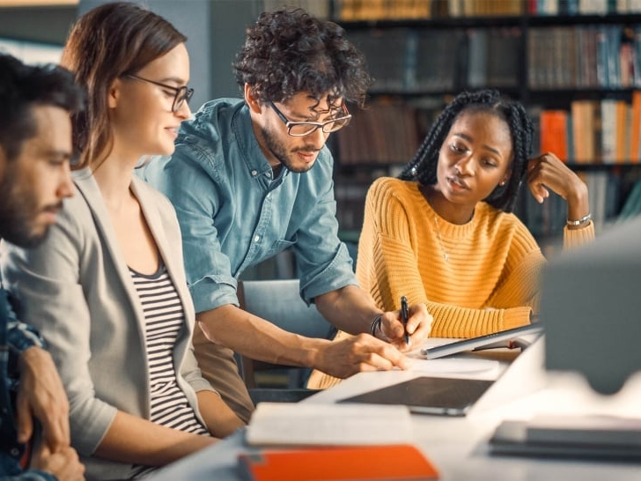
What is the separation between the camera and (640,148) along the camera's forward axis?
4347 mm

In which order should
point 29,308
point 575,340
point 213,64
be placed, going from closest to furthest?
point 575,340
point 29,308
point 213,64

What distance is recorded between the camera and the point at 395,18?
14.7ft

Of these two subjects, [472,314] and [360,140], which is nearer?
[472,314]

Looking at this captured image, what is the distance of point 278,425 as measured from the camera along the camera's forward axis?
1.21 meters

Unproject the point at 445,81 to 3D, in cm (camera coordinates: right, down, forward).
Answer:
(57, -73, 449)

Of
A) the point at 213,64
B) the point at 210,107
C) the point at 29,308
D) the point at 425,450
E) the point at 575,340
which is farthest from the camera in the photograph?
the point at 213,64

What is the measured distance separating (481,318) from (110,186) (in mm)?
976

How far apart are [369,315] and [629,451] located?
1121 mm

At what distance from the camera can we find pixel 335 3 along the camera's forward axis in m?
4.54

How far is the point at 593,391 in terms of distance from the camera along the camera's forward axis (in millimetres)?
671

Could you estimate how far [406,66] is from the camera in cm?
450

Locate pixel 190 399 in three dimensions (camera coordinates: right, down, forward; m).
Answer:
(-0.23, 0.28, 1.75)

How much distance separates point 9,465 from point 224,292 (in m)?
0.72

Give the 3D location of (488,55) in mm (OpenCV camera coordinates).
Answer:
(759, -835, 4456)

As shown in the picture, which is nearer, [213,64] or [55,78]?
[55,78]

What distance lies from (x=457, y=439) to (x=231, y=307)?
0.84 meters

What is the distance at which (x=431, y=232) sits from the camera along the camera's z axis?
2.61 meters

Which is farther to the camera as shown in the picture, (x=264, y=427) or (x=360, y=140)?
(x=360, y=140)

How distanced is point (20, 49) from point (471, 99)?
572 centimetres

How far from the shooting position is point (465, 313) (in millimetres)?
2292

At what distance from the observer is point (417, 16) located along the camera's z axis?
14.7 feet

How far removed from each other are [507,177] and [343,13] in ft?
6.74
